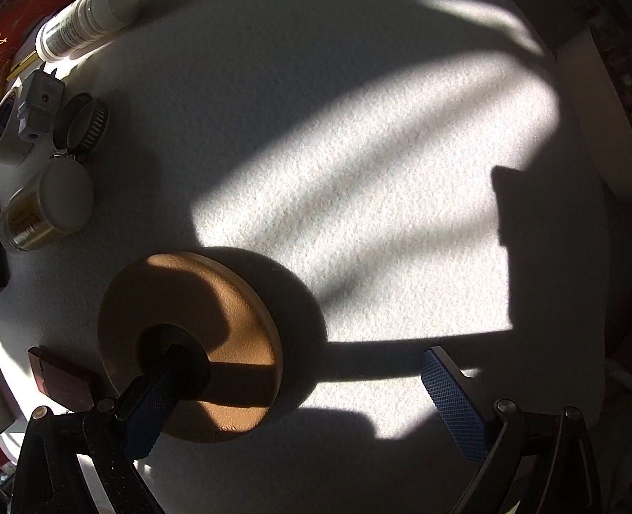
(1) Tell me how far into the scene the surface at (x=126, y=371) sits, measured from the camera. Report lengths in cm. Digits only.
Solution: 10.9
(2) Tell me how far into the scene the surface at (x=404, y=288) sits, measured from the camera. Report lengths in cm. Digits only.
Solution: 14.1
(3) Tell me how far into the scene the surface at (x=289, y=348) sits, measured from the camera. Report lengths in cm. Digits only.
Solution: 14.2
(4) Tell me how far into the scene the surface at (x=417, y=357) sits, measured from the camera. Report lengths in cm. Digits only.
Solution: 14.4
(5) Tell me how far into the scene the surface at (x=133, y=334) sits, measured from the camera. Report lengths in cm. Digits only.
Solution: 10.9
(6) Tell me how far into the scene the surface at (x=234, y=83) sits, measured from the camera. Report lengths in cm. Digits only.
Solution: 12.8
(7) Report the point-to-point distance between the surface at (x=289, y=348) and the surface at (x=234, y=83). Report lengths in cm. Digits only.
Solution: 15.3
